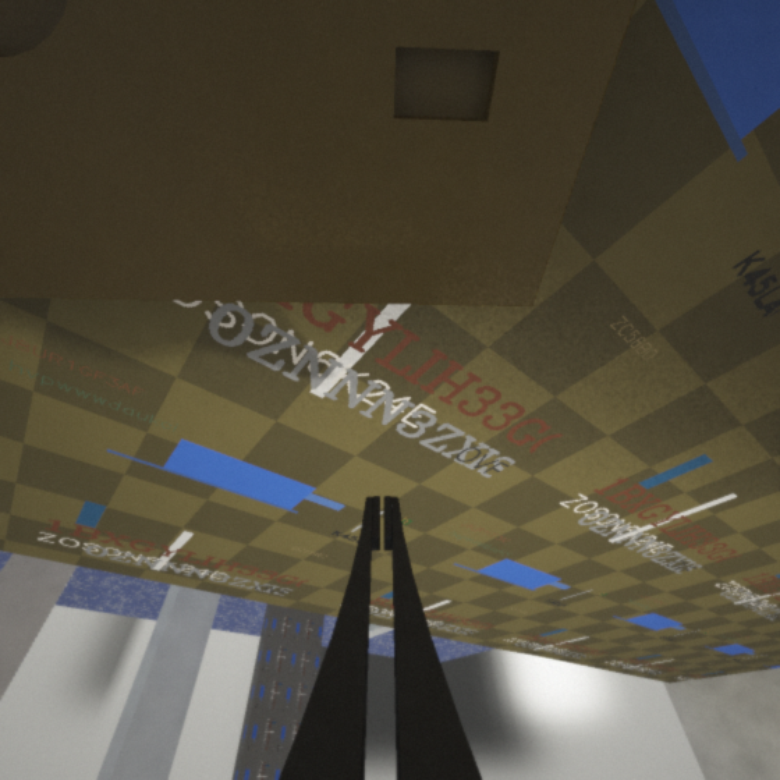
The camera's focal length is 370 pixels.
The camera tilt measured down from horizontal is 46°.
